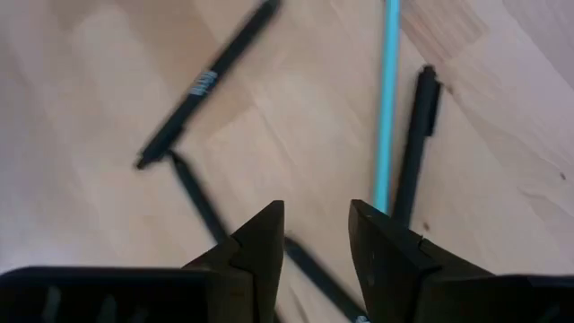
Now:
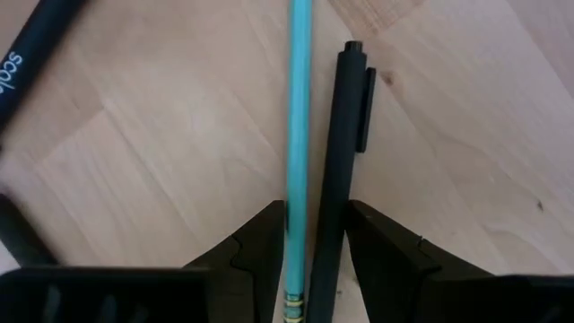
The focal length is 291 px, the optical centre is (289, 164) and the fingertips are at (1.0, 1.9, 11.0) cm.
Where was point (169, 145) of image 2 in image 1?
[297, 130]
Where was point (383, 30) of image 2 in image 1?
[447, 60]
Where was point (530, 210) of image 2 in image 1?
[555, 179]
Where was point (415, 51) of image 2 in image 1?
[470, 72]
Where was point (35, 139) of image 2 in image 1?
[207, 124]
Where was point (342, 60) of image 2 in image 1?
[420, 76]
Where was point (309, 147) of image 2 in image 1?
[393, 135]
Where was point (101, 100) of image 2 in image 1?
[254, 100]
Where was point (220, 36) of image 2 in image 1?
[336, 61]
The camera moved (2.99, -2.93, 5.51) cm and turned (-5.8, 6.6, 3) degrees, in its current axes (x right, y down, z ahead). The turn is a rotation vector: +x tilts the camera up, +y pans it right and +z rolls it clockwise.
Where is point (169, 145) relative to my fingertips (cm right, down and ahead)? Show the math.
In image 1: (297, 130)
Lens distortion: small
Without the rotation = (297, 130) rotated by (5.8, -6.6, -3) degrees = (261, 100)
Shift in x = 261 - 169 = 92 px
Pixels from centre = 261 - 289 = -28 px
Depth = (focal length * move right - pixels from centre * move ahead) / shift = (291 * 2.99 - (-28) * 5.51) / 92 = (870.09 - (-154.28)) / 92 = 1024.37 / 92 = 11.1 cm
Right of the camera = (x - centre x) * depth / focal length = (169 - 289) * 11.1 / 291 = -4.6 cm
Down from the camera = (y - centre y) * depth / focal length = (145 - 164) * 11.1 / 291 = -0.7 cm
Offset = (right, down, depth) - fingertips = (-4.6, -0.7, 11.1) - (1.0, 1.9, 11.0) = (-5.6, -2.6, 0.1) cm
Would closing now pinch that exact spot? no
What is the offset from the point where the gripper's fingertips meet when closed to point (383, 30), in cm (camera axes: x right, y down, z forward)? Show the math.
In image 1: (447, 60)
Lens distortion: small, but the parallax is too slight for a reliable depth
Estimated depth ~ 9.8 cm
Right of the camera = (x - centre x) * depth / focal length = (383 - 289) * 9.8 / 291 = 3.2 cm
Down from the camera = (y - centre y) * depth / focal length = (30 - 164) * 9.8 / 291 = -4.5 cm
Offset = (right, down, depth) - fingertips = (3.2, -4.5, 9.8) - (1.0, 1.9, 11.0) = (2.2, -6.4, -1.2) cm
Would closing now pinch that exact spot? no
